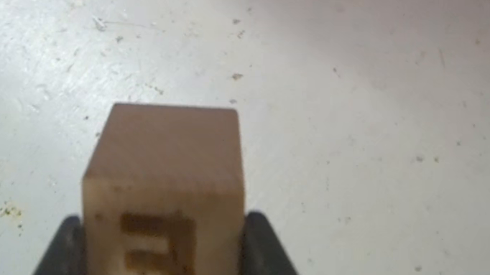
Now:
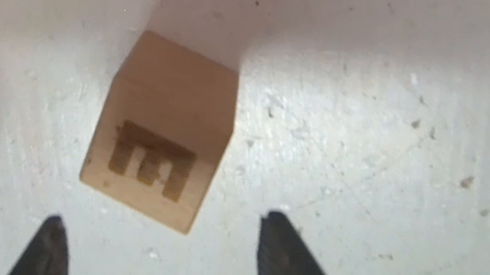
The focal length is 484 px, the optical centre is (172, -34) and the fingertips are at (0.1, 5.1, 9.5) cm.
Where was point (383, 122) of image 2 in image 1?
[219, 7]
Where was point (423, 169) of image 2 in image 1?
[220, 51]
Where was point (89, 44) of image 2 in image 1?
out of view
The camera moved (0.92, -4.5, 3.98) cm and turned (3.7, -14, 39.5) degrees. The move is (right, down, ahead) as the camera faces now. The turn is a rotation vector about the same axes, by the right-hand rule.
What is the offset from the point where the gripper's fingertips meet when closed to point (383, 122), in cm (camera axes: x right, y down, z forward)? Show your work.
In image 1: (219, 7)
Lens distortion: small
Without the rotation = (219, 7) rotated by (-3.7, 14, -39.5) degrees = (362, -43)
Disparity in y = -43 - 122 = -165 px
Pixels from centre = -43 - (-34) = -9 px
Depth = (focal length × move down - pixels from centre × move ahead) / disparity = (484 × (-4.5) - (-9) × 3.98) / (-165) = (-2178 - (-35.82)) / (-165) = -2142.18 / (-165) = 13.0 cm
Right of the camera ≈ 5.7 cm
Down from the camera ≈ 3.9 cm
Offset = (right, down, depth) - fingertips = (5.7, 3.9, 13.0) - (0.1, 5.1, 9.5) = (5.6, -1.2, 3.5) cm
If I closed now, would that point be between the fingertips? no
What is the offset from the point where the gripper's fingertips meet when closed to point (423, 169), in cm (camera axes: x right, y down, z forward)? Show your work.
In image 1: (220, 51)
Lens distortion: small
Without the rotation = (220, 51) rotated by (-3.7, 14, -39.5) degrees = (396, -7)
Disparity in y = -7 - 169 = -176 px
Pixels from centre = -7 - (-34) = 27 px
Depth = (focal length × move down - pixels from centre × move ahead) / disparity = (484 × (-4.5) - 27 × 3.98) / (-176) = (-2178 - 107.46) / (-176) = -2285.46 / (-176) = 13.0 cm
Right of the camera ≈ 6.8 cm
Down from the camera ≈ 5.1 cm
Offset = (right, down, depth) - fingertips = (6.8, 5.1, 13.0) - (0.1, 5.1, 9.5) = (6.7, 0.0, 3.5) cm
If I closed now, would that point be between the fingertips? no
